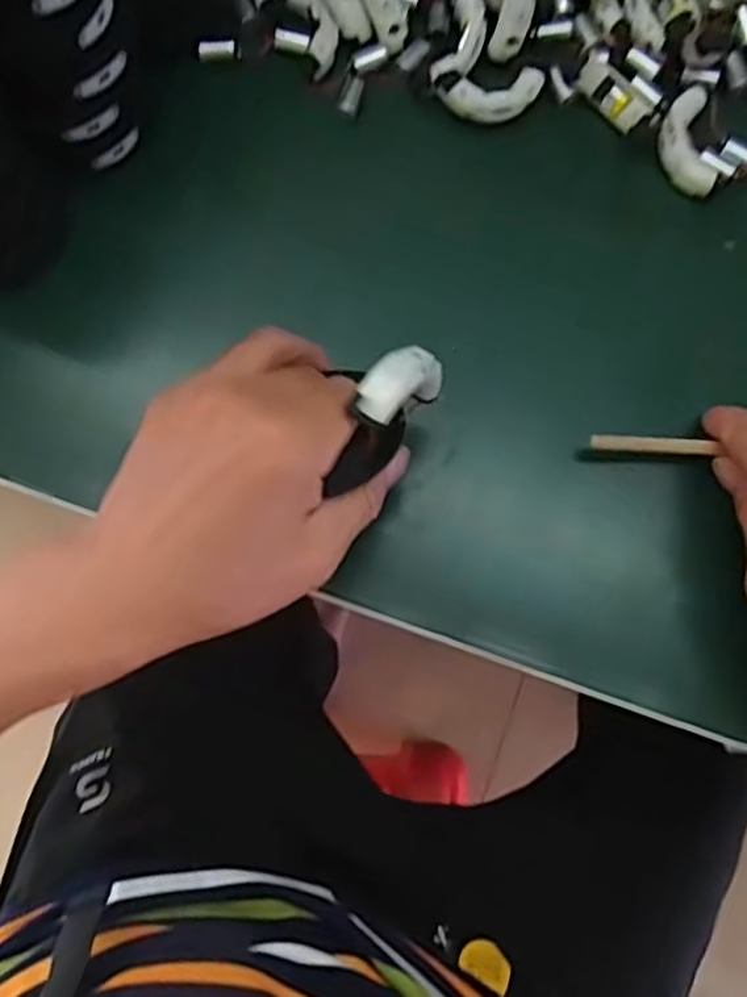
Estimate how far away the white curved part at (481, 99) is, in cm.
40.3
